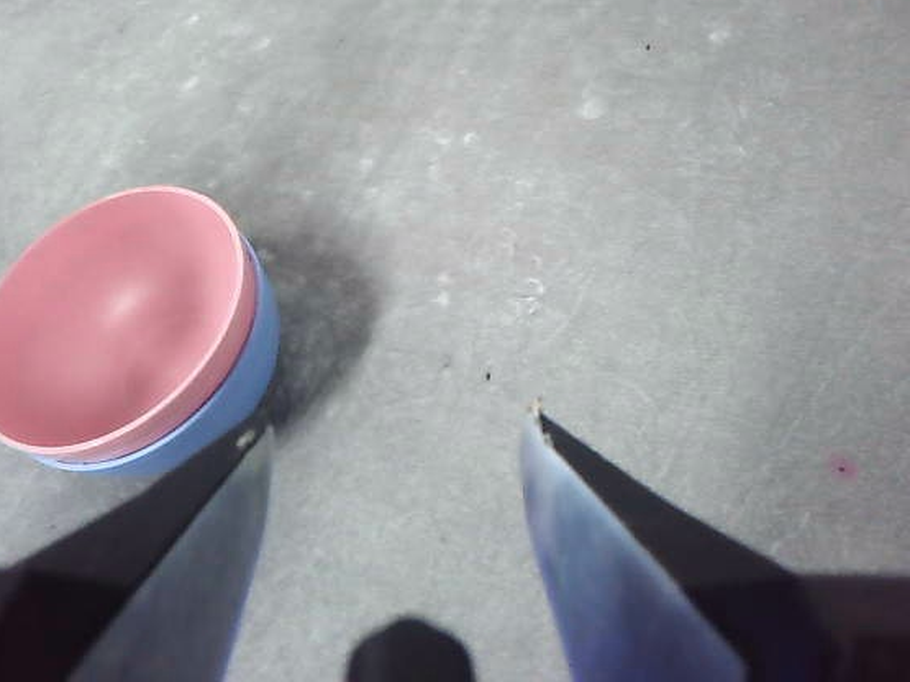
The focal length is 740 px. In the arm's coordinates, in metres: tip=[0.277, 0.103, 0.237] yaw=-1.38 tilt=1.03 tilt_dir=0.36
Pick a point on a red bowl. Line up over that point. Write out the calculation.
Red bowl: at (113, 328)
Going straight down, the gripper lands at: (535, 660)
Offset right in the image ≈ -0.219 m
Offset up in the image ≈ 0.175 m
Image right, in the arm's axes = (cos(yaw), sin(yaw)) = (cos(-1.38), sin(-1.38)) = (0.190, -0.982)
Image up, in the arm's axes = (-sin(yaw), cos(yaw)) = (0.982, 0.190)
Move = offset right × image right + offset up × image up = -0.219 × (0.190, -0.982) + 0.175 × (0.982, 0.190) = (0.130, 0.248) m
Target = tip + move = (0.277, 0.103) + (0.130, 0.248) = (0.407, 0.351) m
Distance to move = √(0.130² + 0.248²) = 0.280 m
Lined up already (within 0.02 m)? 0.280 ≥ 0.02, so no
